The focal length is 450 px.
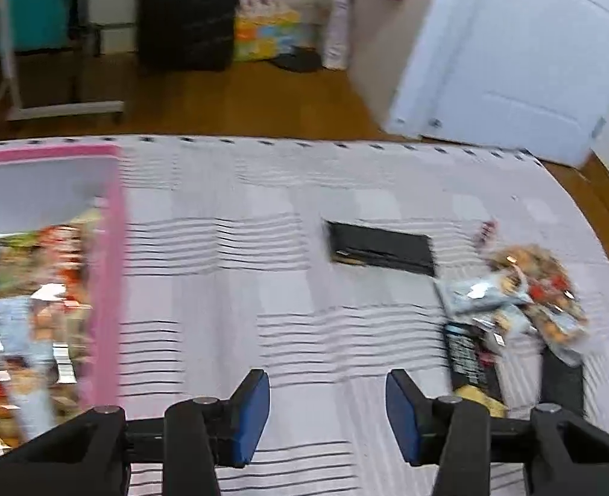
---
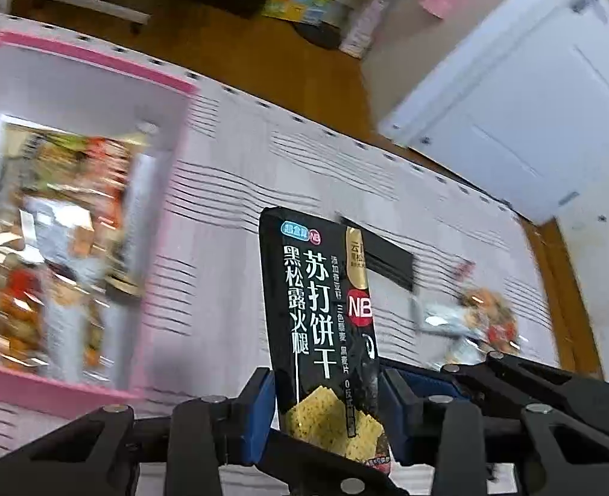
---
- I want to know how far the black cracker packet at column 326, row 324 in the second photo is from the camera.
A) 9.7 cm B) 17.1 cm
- B
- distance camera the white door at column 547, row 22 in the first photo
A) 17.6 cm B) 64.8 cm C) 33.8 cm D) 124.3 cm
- D
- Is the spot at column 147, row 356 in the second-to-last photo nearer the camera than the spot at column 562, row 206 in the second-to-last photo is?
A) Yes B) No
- A
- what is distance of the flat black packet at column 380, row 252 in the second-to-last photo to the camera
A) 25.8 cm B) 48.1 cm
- B
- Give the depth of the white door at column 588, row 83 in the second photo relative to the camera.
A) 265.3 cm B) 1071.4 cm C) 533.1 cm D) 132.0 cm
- D
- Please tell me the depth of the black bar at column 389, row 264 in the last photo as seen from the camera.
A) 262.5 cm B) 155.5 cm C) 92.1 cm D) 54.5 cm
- D
